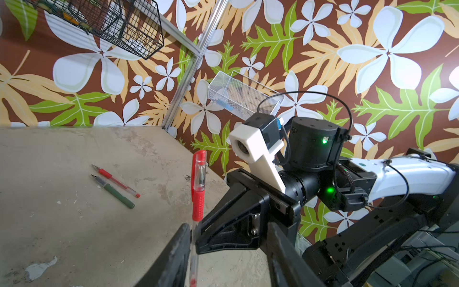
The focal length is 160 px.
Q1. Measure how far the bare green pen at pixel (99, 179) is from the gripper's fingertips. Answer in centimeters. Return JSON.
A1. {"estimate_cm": 40.9}

